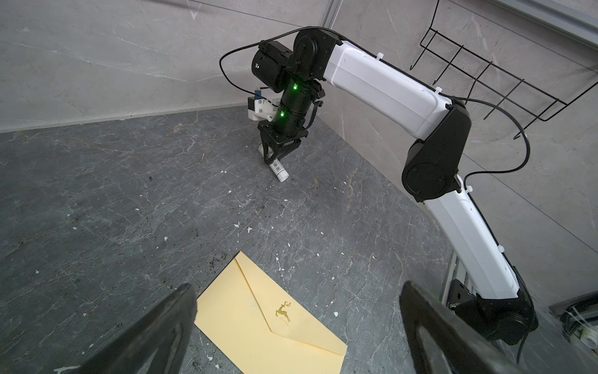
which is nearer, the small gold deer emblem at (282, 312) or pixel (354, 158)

The small gold deer emblem at (282, 312).

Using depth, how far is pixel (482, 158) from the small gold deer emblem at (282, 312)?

25 in.

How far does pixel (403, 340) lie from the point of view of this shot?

14 in.

